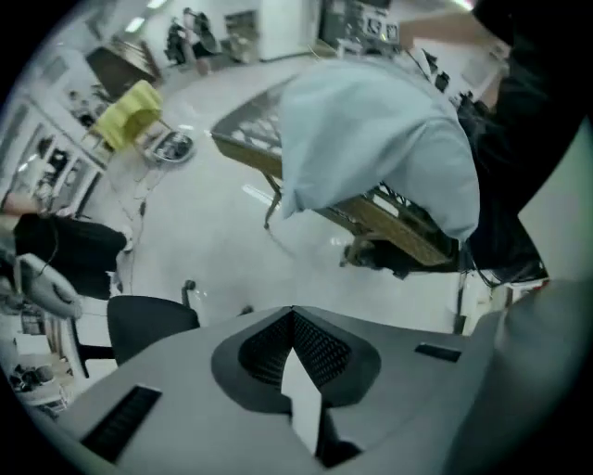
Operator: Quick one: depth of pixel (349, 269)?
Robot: The distance between the lens and pixel (349, 269) is 85.7 cm.
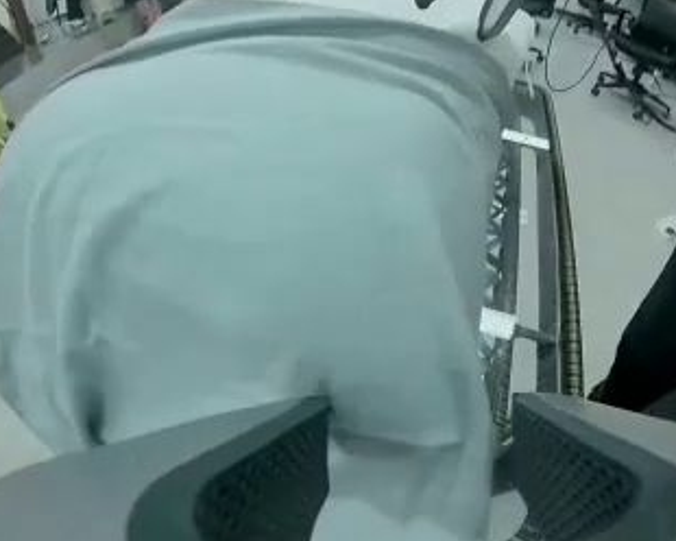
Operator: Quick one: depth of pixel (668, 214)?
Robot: The distance between the lens and pixel (668, 214) is 102.1 cm.
